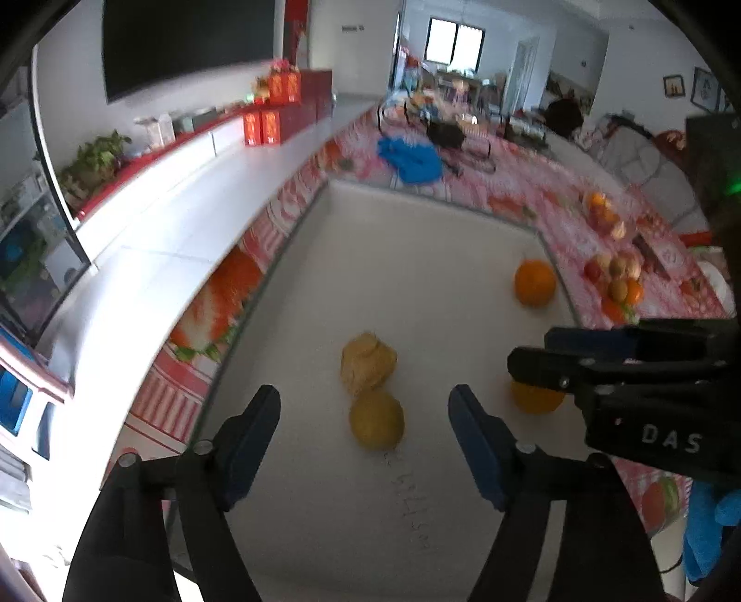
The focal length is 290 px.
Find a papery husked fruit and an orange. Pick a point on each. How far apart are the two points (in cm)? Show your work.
Papery husked fruit: pixel (368, 366), depth: about 13.3 cm
Orange: pixel (533, 401), depth: about 13.4 cm
Offset across the image: about 9.5 cm
Depth offset = 13.4 - 13.3 = 0.1 cm
Distance = sqrt(offset across the image^2 + depth offset^2) = sqrt(9.5^2 + 0.1^2) = 9.5 cm
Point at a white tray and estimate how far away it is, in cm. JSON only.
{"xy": [417, 195], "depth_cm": 23.5}
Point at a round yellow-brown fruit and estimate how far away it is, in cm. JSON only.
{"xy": [376, 419], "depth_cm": 12.0}
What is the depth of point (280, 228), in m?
0.216
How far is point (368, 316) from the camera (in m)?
0.182
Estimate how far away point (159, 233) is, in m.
1.077
